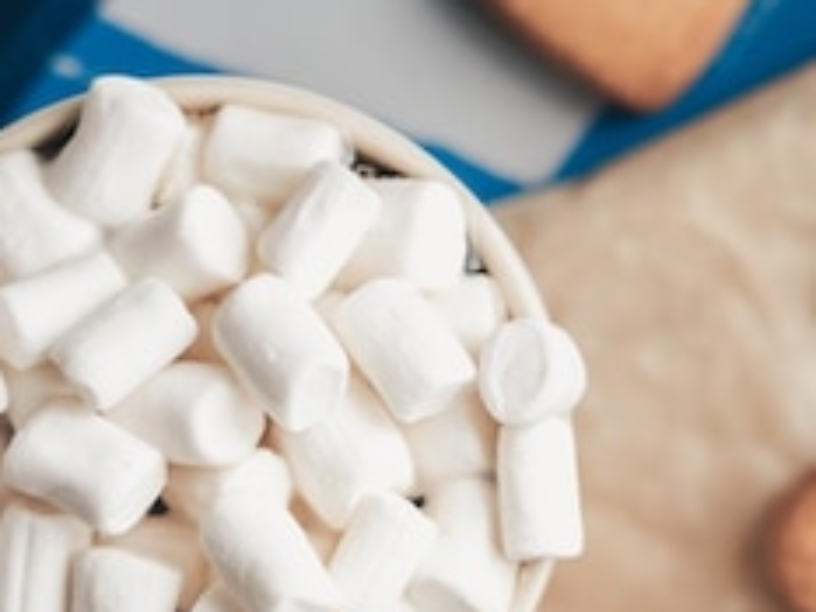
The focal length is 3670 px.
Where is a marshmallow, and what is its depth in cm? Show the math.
Location: (85, 466)
Endpoints: (15, 435), (155, 498)
Size in the image = √((155 - 15)² + (498 - 435)²) = 154 px
True size ≈ 1.7 cm
Distance from the camera = focal length · true size / size in the image = 3670 · 1.7 / 154 = 40.5 cm
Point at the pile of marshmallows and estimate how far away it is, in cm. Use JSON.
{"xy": [204, 442], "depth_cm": 41.9}
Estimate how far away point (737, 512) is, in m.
0.506
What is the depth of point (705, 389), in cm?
50.5
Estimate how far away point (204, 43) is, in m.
0.506
